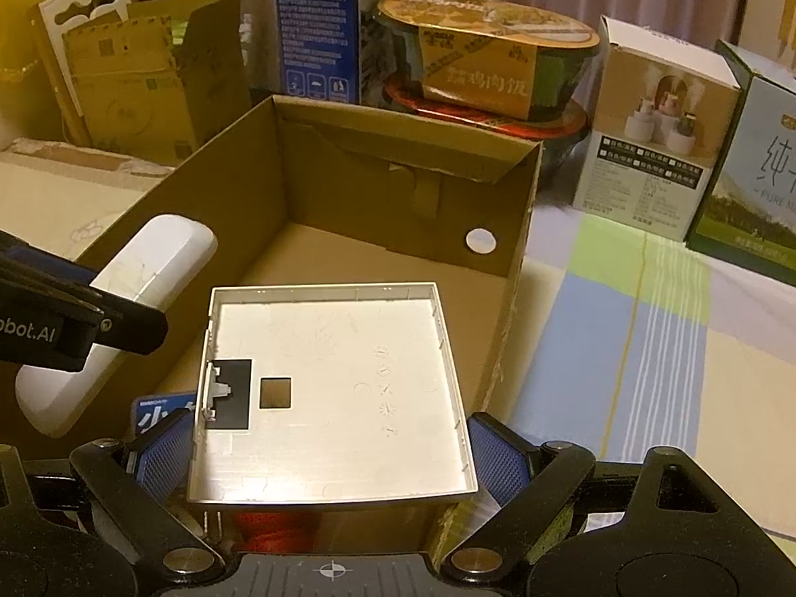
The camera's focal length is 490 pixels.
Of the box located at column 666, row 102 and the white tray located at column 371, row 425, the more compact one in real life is the white tray.
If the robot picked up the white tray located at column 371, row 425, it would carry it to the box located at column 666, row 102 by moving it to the right in the frame.
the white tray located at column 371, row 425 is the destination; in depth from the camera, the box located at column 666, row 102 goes closer
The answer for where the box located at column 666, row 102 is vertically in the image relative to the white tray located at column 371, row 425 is up.
